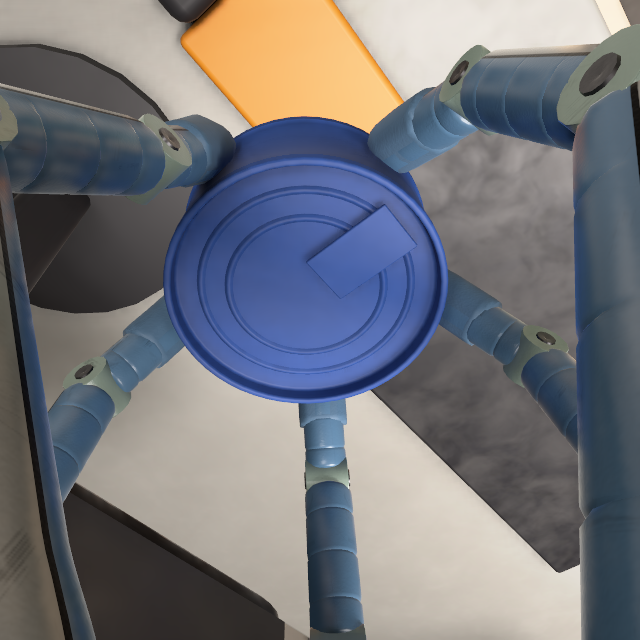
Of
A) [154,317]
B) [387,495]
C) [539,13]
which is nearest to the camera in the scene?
[154,317]

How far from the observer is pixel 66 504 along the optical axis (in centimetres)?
27.5

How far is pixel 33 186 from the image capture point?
8.3 cm

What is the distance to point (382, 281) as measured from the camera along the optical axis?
15.1 centimetres

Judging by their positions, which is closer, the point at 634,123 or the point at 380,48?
the point at 634,123

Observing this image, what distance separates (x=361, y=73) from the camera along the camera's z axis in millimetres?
422

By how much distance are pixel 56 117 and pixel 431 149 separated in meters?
0.082

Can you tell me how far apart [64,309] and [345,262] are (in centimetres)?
44.6

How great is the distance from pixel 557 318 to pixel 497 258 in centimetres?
9.3

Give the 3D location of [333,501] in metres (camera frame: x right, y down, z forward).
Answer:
(0.004, 0.051, 0.167)

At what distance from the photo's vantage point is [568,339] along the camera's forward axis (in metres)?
0.561

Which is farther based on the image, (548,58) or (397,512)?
(397,512)

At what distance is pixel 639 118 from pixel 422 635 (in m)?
0.971

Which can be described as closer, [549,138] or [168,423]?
[549,138]

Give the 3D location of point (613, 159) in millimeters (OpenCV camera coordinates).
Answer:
(31, -17, 63)

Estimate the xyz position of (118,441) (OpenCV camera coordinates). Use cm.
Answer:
(-21.8, 13.1, 63.7)

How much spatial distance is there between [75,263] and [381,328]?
403 mm

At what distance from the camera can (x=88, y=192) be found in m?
0.096

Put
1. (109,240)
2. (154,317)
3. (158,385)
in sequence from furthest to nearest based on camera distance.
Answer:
1. (158,385)
2. (109,240)
3. (154,317)

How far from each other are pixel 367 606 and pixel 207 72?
2.405ft

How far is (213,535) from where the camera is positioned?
2.410 feet

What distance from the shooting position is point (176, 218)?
47.8 centimetres

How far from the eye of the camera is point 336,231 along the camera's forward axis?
143 mm
